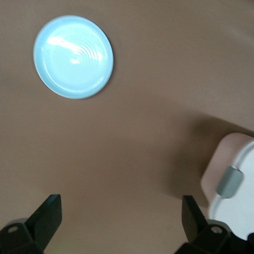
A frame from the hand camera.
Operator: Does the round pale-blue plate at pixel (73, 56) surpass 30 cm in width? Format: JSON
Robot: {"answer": false}
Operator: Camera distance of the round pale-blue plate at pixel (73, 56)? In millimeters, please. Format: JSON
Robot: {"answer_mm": 492}
